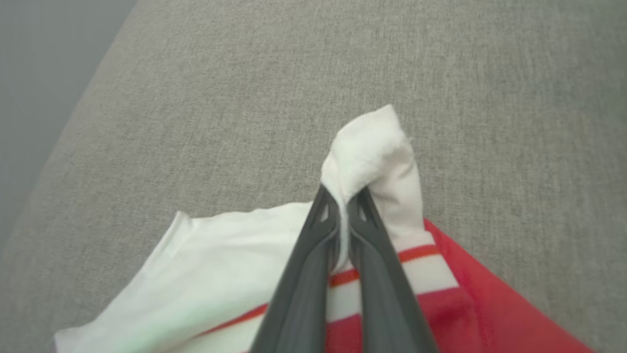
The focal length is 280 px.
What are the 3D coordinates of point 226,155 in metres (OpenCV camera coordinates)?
(-0.044, -0.011, 0.147)

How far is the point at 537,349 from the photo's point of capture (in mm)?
77

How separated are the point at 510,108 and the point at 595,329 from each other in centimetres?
8.5

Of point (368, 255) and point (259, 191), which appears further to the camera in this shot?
point (259, 191)

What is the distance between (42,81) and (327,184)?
46.8 cm

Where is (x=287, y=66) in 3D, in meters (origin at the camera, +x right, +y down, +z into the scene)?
(-0.015, -0.063, 0.160)

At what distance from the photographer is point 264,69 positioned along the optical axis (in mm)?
164

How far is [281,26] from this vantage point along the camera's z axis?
176 mm

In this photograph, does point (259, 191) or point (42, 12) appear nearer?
point (259, 191)

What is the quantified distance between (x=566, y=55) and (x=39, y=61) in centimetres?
53.5

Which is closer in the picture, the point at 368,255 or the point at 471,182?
the point at 368,255

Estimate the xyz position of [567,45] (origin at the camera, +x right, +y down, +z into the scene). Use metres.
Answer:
(0.119, -0.062, 0.118)

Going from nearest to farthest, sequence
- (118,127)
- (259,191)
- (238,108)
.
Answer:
(259,191), (238,108), (118,127)

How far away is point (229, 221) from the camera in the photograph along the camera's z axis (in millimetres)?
119

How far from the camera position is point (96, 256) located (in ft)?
0.493

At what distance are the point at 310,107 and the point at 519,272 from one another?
11.2 cm

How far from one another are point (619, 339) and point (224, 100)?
0.196m

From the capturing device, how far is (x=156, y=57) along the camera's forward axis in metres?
0.211

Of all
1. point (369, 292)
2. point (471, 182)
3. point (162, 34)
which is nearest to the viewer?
point (369, 292)

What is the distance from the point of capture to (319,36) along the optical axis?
0.162m

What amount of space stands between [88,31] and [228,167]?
0.442m

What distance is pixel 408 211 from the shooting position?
9.4 cm

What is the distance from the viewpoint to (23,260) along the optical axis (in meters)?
0.176
